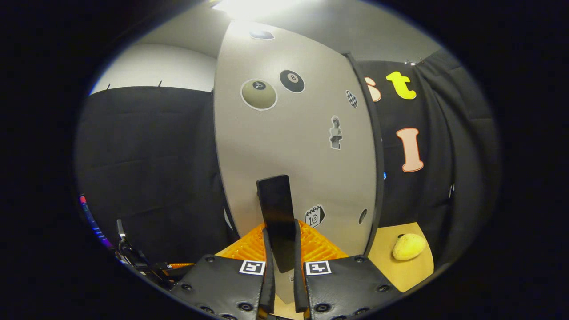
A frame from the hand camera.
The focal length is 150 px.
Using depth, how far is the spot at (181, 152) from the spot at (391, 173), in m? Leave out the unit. 1.096
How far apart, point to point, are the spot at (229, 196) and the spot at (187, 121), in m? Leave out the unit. 0.442
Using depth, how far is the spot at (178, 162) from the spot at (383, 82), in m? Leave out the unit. 1.275
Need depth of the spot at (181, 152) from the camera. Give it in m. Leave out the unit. 0.374
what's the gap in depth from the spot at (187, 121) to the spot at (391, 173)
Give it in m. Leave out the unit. 0.345
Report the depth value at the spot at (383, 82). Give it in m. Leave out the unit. 0.670
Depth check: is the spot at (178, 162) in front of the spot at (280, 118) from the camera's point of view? no
